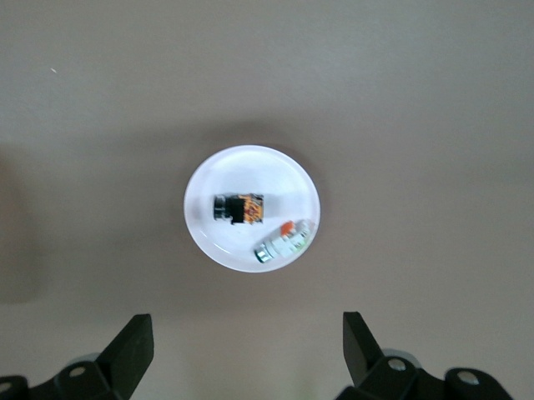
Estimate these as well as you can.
Edge to edge, the plate spans 19cm.
Along the camera's viewing axis, the plate is 44cm out.
